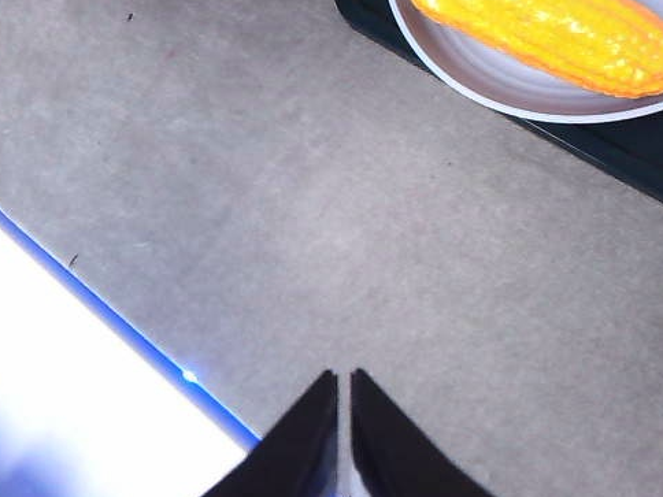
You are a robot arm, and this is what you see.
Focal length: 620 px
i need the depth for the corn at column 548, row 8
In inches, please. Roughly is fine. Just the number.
10

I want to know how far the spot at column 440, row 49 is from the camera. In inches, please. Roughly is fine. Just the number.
12

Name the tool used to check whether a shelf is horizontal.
A spirit level.

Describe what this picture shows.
A grey surface with a yellow ear of corn in a pale round dish on a dark tray at the top right, a bright white area with a blue edge at the lower left, and dark gripper fingers at the bottom.

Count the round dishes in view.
One.

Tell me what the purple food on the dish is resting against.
The food is yellow, not purple; it rests on the dish.

